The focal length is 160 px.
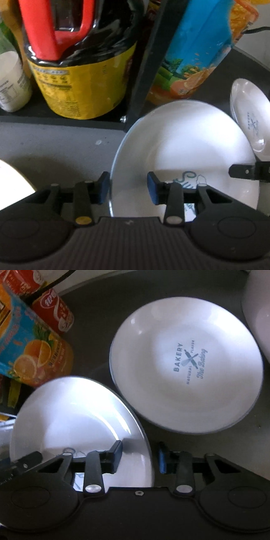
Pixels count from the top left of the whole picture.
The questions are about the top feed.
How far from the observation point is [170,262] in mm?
37

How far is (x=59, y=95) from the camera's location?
0.114 meters

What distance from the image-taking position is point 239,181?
16.8cm

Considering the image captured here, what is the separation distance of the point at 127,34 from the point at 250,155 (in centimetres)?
21.2

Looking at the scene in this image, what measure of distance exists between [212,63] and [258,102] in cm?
23.8

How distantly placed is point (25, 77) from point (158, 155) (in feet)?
0.597

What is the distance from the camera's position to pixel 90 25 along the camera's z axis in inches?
2.99

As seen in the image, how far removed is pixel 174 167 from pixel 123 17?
0.157 meters

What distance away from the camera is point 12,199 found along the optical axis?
11.8 centimetres

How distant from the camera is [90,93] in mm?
118

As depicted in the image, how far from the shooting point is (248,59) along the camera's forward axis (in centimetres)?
27.9

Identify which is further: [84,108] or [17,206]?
[84,108]

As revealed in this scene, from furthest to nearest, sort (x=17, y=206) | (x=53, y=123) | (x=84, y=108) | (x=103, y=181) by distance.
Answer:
(x=53, y=123) > (x=84, y=108) > (x=103, y=181) > (x=17, y=206)

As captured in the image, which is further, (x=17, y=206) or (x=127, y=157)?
(x=127, y=157)

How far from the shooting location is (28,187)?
11.1cm

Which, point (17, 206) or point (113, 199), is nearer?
point (17, 206)

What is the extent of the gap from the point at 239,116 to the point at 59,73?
0.928ft

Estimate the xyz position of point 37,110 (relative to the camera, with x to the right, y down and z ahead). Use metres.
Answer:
(-0.119, -0.031, 0.160)

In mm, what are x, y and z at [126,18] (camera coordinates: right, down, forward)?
(-4, -75, 79)

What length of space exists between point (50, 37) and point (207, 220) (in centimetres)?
12.3

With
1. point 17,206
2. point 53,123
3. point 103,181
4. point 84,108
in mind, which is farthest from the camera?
point 53,123

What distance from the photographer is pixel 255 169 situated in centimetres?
14.1

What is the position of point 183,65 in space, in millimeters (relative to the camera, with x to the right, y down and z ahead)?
(45, -64, 128)
